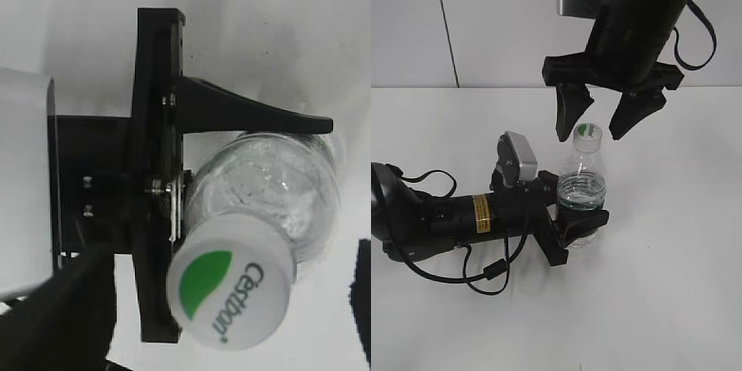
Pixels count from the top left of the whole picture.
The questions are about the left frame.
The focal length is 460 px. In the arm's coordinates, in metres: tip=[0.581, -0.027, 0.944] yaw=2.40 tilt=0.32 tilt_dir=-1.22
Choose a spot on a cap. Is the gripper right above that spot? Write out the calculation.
Cap: at (230, 291)
Where the gripper would land: (236, 276)
Gap right in the image ≈ 0.001 m
Gap up in the image ≈ 0.001 m
Image right, in the arm's axes = (cos(yaw), sin(yaw)) = (cos(2.40), sin(2.40)) = (-0.737, 0.675)
Image up, in the arm's axes = (-sin(yaw), cos(yaw)) = (-0.675, -0.737)
Move = gap right · image right + gap up · image up = 0.001 · (-0.737, 0.675) + 0.001 · (-0.675, -0.737) = (-0.001, 0.000) m
Target = tip + move = (0.581, -0.027) + (-0.001, 0.000) = (0.580, -0.027) m
Distance to move = √((-0.001)² + 0.000²) = 0.001 m
Lined up (within 0.02 m)? 0.001 < 0.02, so yes
